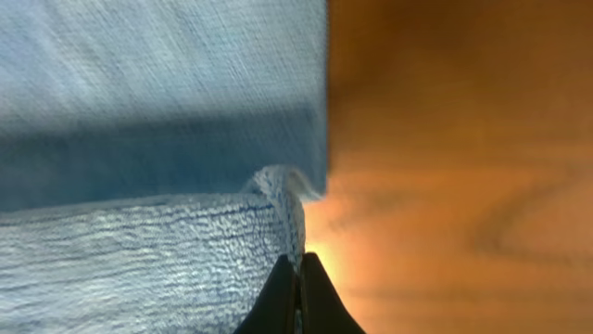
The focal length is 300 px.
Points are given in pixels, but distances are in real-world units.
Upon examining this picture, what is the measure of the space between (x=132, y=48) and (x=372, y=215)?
15.7 centimetres

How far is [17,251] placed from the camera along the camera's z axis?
0.18 m

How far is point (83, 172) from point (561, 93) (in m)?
0.26

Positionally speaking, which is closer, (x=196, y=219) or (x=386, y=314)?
(x=196, y=219)

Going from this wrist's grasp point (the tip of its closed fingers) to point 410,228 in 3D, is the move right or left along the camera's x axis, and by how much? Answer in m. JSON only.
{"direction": "right", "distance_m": 0.066}

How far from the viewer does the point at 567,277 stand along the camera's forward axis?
165mm

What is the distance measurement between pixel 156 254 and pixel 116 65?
104mm

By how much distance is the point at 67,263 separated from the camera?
0.568 feet

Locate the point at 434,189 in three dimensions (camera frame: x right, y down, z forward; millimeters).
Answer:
(76, 13, 163)

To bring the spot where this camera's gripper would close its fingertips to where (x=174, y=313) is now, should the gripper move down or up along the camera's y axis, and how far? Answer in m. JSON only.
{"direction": "down", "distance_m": 0.048}

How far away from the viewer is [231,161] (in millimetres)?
160

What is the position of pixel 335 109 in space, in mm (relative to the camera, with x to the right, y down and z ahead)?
(22, -30, 160)

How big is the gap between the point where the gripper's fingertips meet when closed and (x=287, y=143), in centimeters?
7.6

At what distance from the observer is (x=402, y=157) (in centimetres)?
16.1

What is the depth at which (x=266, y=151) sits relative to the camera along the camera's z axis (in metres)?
0.16

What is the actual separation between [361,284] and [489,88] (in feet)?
0.42

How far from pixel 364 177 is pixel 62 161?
17.5cm

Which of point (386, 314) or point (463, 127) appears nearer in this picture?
point (463, 127)

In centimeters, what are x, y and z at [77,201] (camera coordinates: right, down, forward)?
(-12.7, 2.1, 17.5)

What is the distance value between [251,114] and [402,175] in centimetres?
8.7

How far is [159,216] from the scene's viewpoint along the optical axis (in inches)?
6.38

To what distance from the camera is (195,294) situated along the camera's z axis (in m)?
0.16

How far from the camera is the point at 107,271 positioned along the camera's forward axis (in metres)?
0.17

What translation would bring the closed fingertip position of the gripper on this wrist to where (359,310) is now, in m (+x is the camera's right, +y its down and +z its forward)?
(0.040, 0.054, 0.090)

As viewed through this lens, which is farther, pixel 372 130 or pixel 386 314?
pixel 386 314
